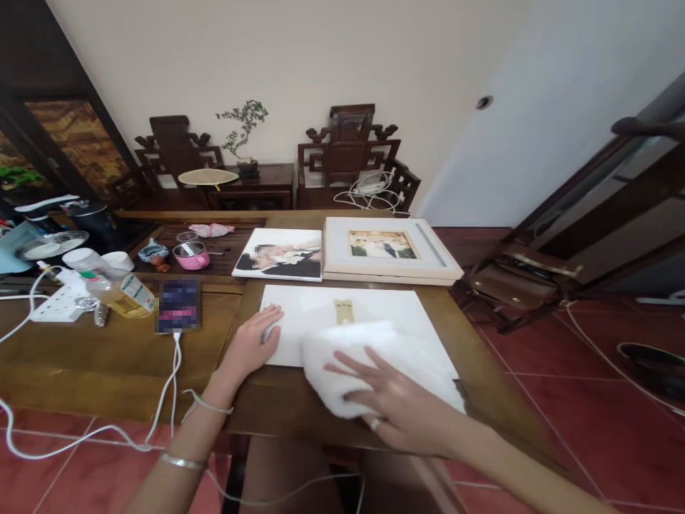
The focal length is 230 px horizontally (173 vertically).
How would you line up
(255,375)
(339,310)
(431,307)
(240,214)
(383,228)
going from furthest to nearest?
(240,214) → (383,228) → (431,307) → (339,310) → (255,375)

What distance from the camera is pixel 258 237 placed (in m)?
0.622

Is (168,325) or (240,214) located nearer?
(168,325)

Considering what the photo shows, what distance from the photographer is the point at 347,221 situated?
706mm

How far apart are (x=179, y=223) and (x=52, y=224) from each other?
387mm

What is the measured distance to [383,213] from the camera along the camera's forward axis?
91.3 centimetres

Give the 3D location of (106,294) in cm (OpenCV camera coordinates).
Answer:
(-42.1, 9.1, 31.0)

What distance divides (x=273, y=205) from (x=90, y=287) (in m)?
1.486

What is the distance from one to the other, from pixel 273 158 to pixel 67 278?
6.440 ft

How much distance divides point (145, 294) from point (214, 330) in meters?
0.171

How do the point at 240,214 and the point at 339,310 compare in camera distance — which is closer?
the point at 339,310

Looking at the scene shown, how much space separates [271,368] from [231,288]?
24.1 centimetres

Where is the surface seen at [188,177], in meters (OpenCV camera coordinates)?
(-0.838, -0.595, 1.100)

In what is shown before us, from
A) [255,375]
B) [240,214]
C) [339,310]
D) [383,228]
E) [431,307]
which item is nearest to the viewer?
[255,375]

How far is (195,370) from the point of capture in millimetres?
307

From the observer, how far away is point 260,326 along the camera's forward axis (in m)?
0.348

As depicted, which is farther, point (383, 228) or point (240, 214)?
point (240, 214)

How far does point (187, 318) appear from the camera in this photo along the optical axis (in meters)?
0.340

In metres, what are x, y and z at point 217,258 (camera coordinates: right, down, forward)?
(-0.378, 0.004, 0.630)

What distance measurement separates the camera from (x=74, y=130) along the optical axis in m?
0.954

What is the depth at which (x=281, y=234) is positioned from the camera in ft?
2.166

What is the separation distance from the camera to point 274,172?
1.338 meters

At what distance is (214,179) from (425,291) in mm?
1219
